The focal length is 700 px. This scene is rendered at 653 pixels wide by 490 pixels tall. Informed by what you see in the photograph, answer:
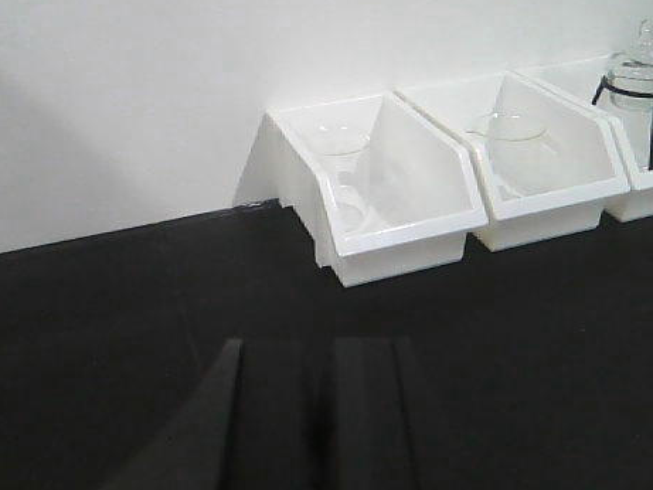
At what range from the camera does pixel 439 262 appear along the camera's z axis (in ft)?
2.31

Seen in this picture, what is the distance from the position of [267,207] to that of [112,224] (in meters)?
0.18

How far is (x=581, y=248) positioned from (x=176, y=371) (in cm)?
42.4

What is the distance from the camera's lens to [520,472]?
0.49 metres

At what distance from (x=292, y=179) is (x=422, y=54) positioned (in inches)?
8.70

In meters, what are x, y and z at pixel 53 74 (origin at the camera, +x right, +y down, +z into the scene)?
(-0.273, -0.171, 0.690)

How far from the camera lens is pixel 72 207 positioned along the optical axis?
2.512 ft

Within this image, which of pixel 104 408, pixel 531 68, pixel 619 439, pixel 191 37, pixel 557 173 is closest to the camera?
pixel 619 439

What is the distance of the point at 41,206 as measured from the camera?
2.468 feet

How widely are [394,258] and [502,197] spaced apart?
6.01 inches

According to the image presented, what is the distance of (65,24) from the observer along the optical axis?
2.204 feet

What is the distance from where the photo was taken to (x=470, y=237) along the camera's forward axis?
0.75 meters

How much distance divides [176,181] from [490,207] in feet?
1.15

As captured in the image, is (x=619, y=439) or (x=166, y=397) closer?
(x=619, y=439)

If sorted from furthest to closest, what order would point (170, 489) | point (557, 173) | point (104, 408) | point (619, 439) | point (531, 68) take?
1. point (531, 68)
2. point (557, 173)
3. point (104, 408)
4. point (619, 439)
5. point (170, 489)

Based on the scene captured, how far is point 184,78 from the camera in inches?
29.01

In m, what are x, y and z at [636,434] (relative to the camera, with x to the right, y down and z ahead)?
(0.224, 0.136, 0.518)

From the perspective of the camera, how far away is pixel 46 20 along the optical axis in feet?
2.18

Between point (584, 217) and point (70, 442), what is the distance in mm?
536

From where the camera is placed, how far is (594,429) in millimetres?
522

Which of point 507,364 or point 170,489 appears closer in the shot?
point 170,489

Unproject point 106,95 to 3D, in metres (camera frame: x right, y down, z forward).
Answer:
(-0.228, -0.155, 0.718)

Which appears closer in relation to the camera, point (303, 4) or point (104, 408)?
point (104, 408)
